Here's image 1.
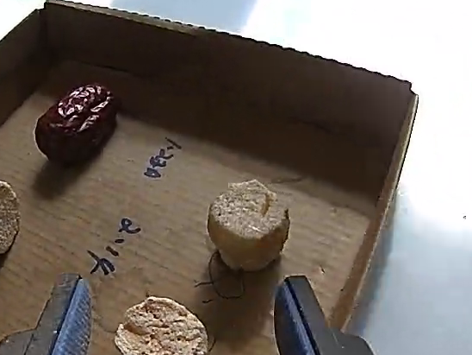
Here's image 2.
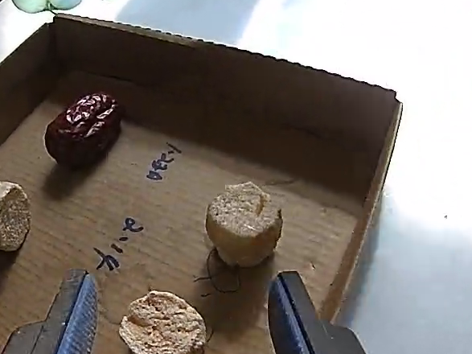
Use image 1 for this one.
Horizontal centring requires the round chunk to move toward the right.
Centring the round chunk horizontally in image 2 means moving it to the right.
